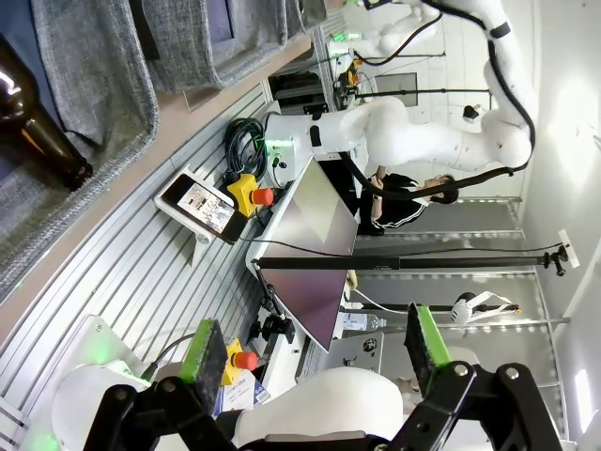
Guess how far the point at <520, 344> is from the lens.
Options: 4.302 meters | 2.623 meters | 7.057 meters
2.623 meters
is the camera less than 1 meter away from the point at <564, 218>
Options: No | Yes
No
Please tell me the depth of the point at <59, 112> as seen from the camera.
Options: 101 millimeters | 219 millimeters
219 millimeters
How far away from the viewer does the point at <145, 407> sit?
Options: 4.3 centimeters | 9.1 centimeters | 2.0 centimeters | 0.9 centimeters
9.1 centimeters
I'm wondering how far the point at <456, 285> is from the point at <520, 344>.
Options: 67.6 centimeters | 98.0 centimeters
98.0 centimeters
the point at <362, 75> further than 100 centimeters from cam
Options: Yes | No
Yes
